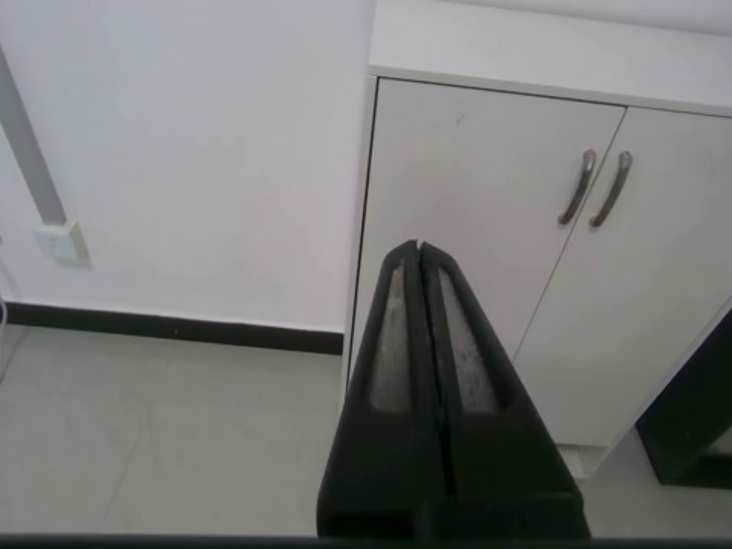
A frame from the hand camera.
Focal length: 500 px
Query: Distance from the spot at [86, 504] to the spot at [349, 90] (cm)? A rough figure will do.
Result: ~88 cm
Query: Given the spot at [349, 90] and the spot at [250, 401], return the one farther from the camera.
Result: I'd go with the spot at [250, 401].
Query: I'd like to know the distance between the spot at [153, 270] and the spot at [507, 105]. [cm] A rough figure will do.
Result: 85 cm
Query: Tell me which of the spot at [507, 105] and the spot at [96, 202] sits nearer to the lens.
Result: The spot at [507, 105], I think.
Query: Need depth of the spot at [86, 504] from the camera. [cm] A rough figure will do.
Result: Around 93 cm.
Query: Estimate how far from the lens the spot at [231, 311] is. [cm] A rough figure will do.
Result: It's about 116 cm away.
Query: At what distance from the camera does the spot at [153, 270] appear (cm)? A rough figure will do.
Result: 108 cm or so.
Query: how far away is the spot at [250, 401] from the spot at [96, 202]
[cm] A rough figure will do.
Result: Somewhere around 52 cm.
